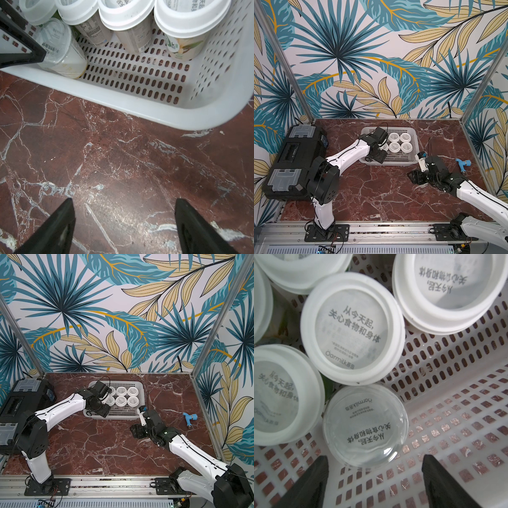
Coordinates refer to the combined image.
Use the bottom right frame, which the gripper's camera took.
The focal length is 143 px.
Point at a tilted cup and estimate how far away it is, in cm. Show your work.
Location: (366, 425)
Opposite edges: (323, 430), (408, 422)
Size in the image = sqrt((408 - 323)**2 + (430 - 422)**2) = 85 px
Physical size ~ 7.2 cm
Depth = focal length * physical size / size in the image = 143 * 7.2 / 85 = 12.1 cm
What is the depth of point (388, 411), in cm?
11.7
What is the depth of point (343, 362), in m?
0.099
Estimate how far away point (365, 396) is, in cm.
11.6
